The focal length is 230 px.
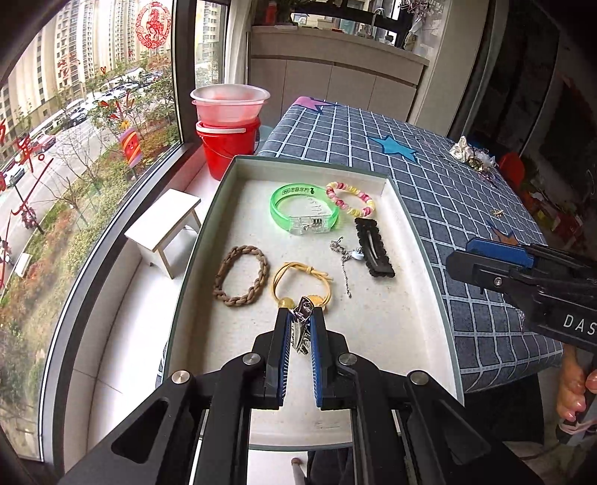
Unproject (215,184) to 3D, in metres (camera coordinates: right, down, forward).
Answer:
(-0.471, -0.388, 1.152)

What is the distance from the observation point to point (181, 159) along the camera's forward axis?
0.987 meters

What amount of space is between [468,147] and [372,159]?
386mm

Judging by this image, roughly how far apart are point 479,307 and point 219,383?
28.5 centimetres

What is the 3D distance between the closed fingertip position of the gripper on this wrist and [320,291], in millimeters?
68

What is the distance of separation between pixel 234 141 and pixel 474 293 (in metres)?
1.089

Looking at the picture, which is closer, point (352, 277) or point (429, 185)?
point (352, 277)

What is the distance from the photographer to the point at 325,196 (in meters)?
0.266

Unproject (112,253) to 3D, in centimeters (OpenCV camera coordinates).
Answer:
(-66.8, -0.7, 61.3)

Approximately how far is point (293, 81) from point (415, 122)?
0.838m

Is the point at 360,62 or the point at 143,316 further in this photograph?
the point at 360,62

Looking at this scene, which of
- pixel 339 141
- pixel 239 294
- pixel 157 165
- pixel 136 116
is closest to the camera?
pixel 239 294

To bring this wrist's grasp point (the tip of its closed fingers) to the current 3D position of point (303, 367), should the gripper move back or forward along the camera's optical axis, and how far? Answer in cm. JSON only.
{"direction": "forward", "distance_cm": 2.5}

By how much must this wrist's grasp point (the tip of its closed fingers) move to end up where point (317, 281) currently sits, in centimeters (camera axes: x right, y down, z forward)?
(1.4, -1.2, 7.2)

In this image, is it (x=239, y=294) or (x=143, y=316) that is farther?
(x=143, y=316)

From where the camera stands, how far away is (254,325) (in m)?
0.171

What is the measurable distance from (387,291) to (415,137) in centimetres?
53.6

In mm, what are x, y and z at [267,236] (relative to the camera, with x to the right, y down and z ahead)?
(-34, -19, 229)

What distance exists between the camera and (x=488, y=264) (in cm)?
9.9

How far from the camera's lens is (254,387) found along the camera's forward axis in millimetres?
67

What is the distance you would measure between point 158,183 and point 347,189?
0.918 meters

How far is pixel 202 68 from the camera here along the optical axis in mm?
898

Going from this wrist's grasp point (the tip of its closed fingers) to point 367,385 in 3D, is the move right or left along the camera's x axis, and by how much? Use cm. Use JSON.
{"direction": "right", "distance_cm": 2.1}

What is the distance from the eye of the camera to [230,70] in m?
1.046

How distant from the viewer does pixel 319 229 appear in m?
0.235

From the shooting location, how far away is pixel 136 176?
2.496ft

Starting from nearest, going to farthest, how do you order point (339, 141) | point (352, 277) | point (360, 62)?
point (352, 277) → point (339, 141) → point (360, 62)
